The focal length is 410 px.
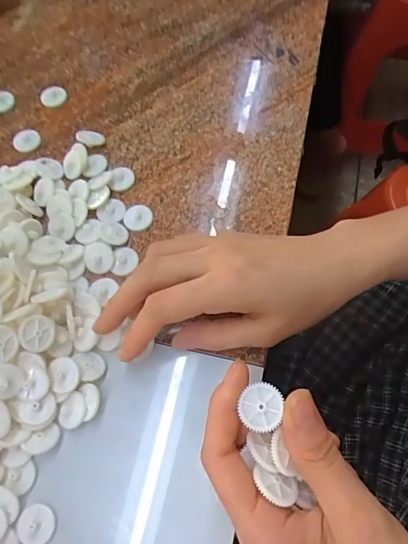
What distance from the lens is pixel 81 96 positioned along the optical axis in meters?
0.36

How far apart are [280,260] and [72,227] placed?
6.33 inches

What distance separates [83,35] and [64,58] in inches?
1.37

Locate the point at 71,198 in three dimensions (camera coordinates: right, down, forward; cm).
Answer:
(-10.0, -5.6, 30.7)

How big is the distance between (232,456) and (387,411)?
0.20 meters

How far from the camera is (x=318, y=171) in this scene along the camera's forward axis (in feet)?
3.77

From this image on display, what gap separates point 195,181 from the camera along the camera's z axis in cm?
32.1

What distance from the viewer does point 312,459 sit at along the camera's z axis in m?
0.18

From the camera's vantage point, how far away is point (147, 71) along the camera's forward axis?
37.3cm

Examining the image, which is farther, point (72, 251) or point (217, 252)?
point (72, 251)

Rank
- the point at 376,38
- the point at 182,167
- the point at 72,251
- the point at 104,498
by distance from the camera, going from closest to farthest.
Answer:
the point at 104,498
the point at 72,251
the point at 182,167
the point at 376,38

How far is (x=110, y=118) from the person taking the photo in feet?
1.16

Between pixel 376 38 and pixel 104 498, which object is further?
pixel 376 38

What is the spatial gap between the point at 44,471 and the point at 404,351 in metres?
0.28

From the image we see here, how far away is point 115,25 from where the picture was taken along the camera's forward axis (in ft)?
1.31

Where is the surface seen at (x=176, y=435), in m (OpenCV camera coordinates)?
(-0.017, 0.102, 0.252)

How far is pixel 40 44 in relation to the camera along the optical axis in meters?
0.39

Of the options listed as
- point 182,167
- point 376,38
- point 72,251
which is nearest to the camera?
point 72,251

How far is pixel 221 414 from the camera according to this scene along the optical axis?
0.611 feet

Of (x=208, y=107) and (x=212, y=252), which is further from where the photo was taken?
(x=208, y=107)

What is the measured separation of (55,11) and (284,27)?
0.23 m

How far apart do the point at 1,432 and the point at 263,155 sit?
0.27m

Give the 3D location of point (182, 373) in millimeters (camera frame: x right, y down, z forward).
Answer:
(-14, 66, 263)
